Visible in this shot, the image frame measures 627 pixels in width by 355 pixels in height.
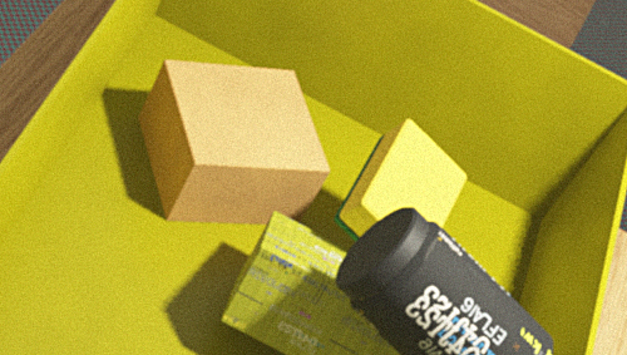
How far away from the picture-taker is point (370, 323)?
100.4cm

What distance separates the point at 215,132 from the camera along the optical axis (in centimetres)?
116.5

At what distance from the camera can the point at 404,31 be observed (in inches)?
50.34

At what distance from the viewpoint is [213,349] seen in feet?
3.65

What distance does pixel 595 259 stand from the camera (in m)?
1.12

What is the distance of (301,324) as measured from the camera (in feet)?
3.53

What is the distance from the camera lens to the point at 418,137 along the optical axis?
1.18 meters

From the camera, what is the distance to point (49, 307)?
1.08 meters

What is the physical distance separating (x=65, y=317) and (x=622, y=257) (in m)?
0.55

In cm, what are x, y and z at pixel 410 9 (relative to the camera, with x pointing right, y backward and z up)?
(8.1, -126.3, 14.0)

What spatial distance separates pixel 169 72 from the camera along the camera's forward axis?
119.1 cm

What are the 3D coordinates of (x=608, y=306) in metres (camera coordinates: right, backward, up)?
(0.257, -1.323, -0.112)

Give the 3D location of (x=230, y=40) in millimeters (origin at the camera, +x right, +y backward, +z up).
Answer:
(-74, -1335, 121)
